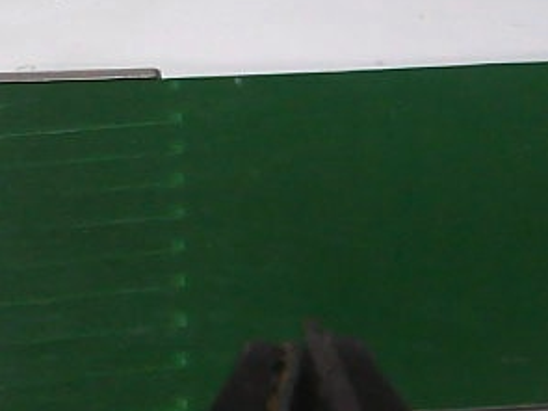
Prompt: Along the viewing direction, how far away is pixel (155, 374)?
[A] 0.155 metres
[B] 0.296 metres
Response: B

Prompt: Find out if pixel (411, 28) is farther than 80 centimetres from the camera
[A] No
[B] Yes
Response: A

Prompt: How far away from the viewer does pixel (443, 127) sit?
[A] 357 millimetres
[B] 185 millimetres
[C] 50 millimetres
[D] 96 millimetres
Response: A

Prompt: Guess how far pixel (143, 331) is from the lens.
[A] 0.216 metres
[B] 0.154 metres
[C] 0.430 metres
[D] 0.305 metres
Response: D

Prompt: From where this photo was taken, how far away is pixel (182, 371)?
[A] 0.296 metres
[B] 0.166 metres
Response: A

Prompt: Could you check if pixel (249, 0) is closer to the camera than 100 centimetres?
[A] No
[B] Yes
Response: B

